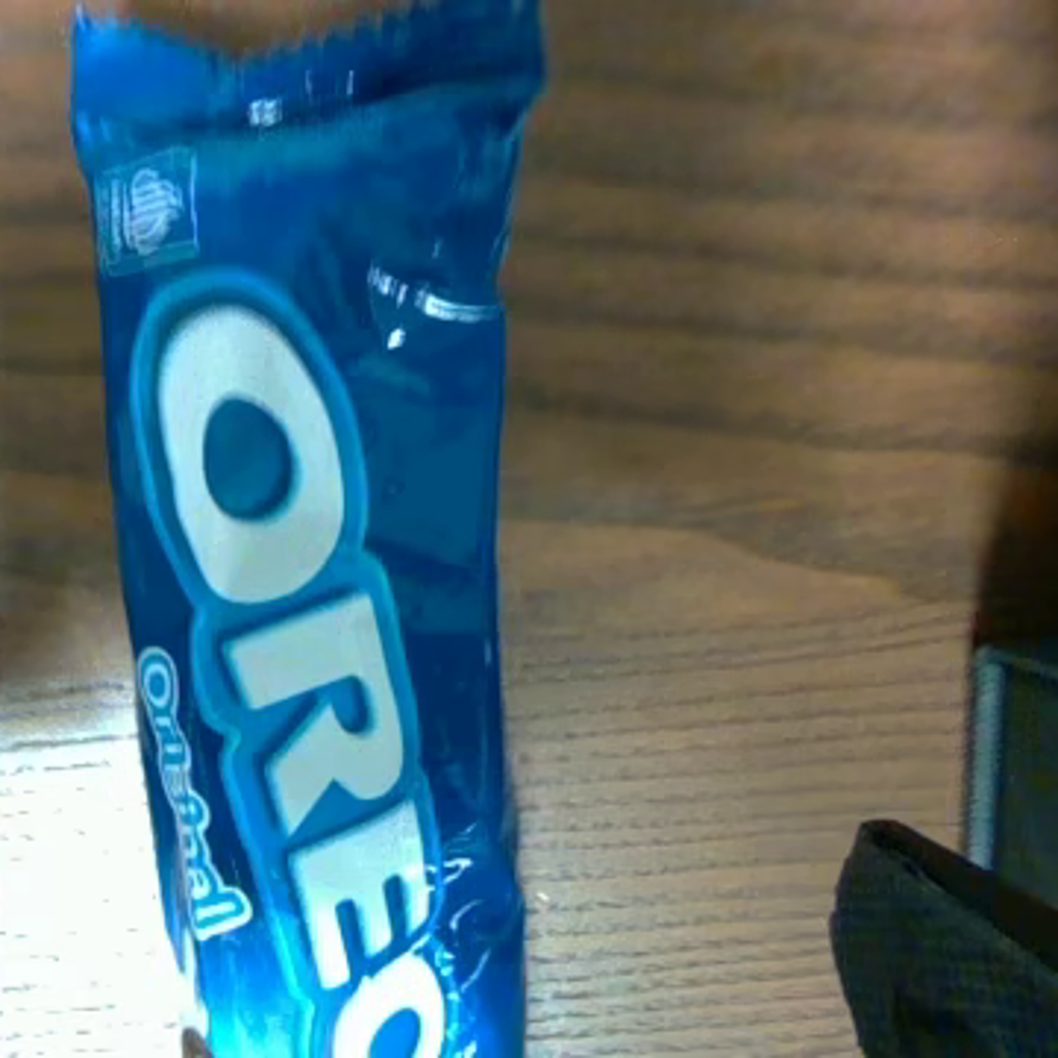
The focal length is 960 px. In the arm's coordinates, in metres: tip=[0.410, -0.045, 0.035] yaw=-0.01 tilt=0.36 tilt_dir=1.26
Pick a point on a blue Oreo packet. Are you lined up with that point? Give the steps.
Blue Oreo packet: at (301, 166)
Spot straight below the gripper: (378, 857)
Offset right in the image ~ -0.008 m
Offset up in the image ~ 0.069 m
Image right, in the arm's axes = (cos(yaw), sin(yaw)) = (cos(-0.01), sin(-0.01)) = (1.000, -0.010)
Image up, in the arm's axes = (-sin(yaw), cos(yaw)) = (0.010, 1.000)
Move = offset right * image right + offset up * image up = -0.008 * (1.000, -0.010) + 0.069 * (0.010, 1.000) = (-0.007, 0.069) m
Goal = tip + move = (0.410, -0.045) + (-0.007, 0.069) = (0.403, 0.024) m
Distance to move = sqrt((-0.007)**2 + 0.069**2) = 0.069 m
Lined up (within 0.02 m)? 0.069 >= 0.02, so no
